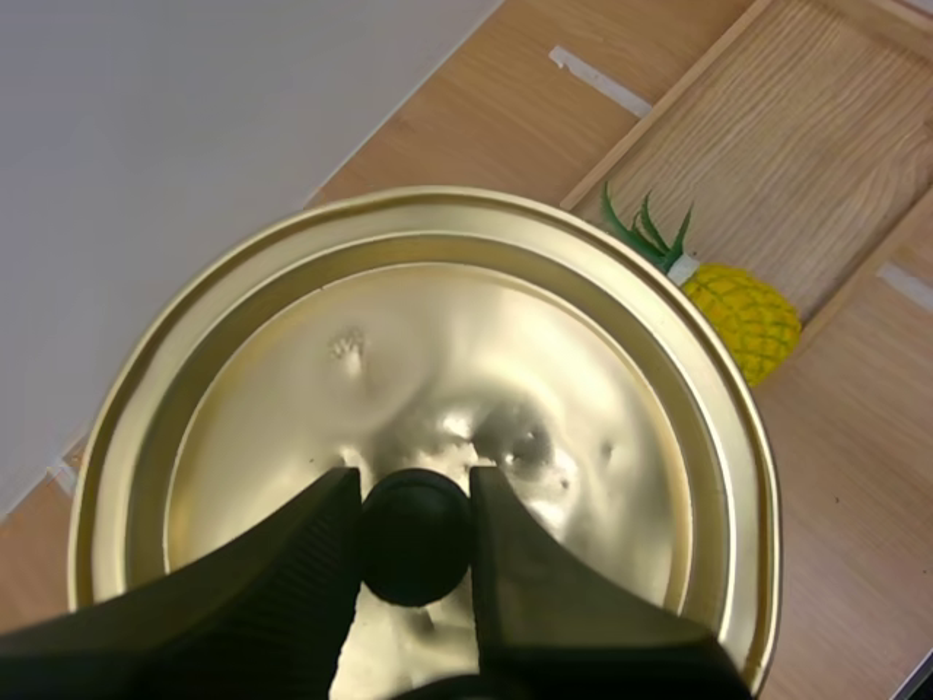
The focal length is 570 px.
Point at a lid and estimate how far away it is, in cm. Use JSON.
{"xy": [445, 328], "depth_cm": 14.7}
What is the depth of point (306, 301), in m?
0.15
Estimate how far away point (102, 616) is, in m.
0.06
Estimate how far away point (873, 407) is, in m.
0.31
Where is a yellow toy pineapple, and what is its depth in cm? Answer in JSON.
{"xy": [755, 321], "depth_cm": 27.1}
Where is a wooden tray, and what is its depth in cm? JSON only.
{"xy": [792, 137], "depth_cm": 34.7}
